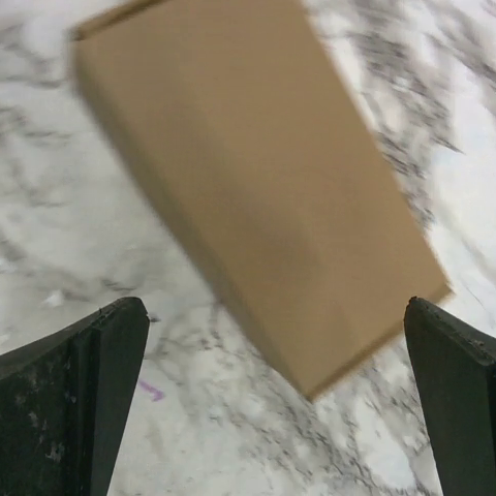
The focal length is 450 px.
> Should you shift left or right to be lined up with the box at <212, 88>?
left
